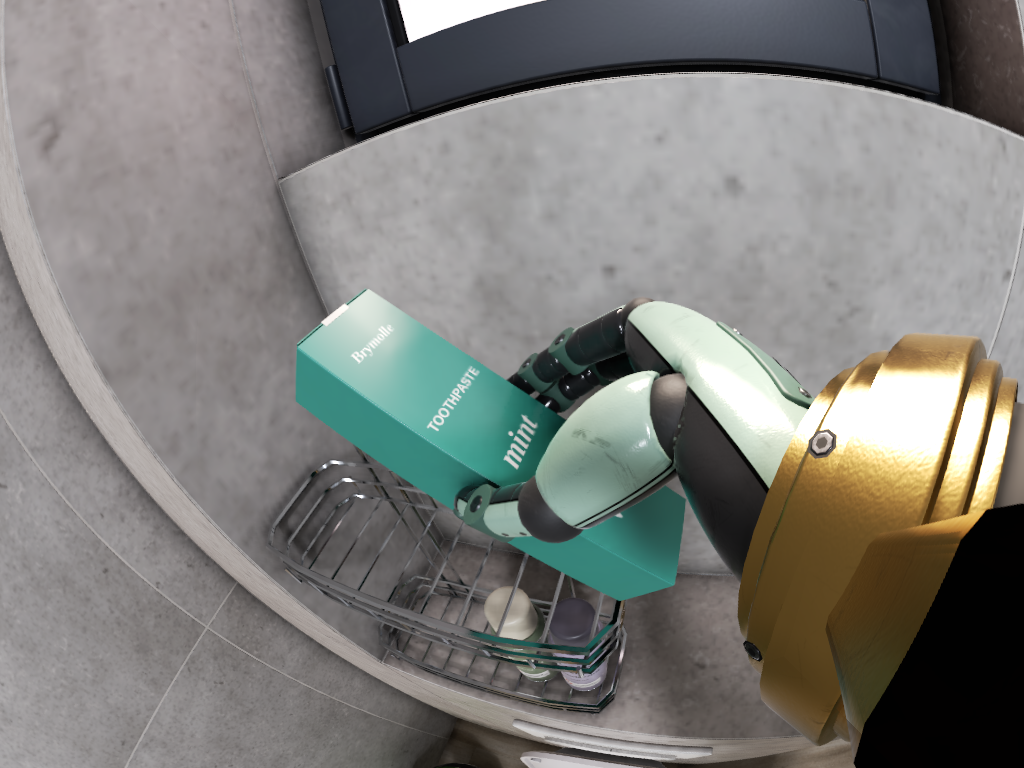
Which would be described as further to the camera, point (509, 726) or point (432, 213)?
point (509, 726)

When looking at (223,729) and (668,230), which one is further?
(223,729)

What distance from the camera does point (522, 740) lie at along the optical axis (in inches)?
41.96

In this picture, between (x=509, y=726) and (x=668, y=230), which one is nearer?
(x=668, y=230)

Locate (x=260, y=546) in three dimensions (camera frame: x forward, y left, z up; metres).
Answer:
(0.260, 0.201, -0.130)

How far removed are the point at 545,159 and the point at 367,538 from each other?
0.382 m

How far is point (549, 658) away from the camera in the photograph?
0.593 feet

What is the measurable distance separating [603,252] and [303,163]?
271mm

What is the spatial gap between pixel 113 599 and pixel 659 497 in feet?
2.167

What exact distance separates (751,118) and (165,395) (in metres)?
0.382

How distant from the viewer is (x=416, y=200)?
0.803 ft

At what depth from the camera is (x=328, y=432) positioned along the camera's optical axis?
1.114ft

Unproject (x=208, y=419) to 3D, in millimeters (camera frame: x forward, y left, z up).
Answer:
(226, 212, -25)

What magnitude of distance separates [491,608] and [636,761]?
1007mm

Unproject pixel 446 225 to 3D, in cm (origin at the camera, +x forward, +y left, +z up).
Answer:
(25.0, 4.3, 10.5)

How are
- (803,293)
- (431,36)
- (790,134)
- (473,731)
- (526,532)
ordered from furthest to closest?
(473,731)
(431,36)
(803,293)
(790,134)
(526,532)

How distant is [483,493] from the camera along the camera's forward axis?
11.9 centimetres

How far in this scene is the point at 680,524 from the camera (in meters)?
0.158

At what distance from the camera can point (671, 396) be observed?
7.4 cm

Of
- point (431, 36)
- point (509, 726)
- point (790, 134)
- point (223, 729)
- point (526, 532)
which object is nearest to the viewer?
point (526, 532)

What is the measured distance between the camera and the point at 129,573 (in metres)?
0.327

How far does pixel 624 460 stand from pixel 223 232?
302 millimetres

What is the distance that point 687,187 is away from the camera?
0.621 ft
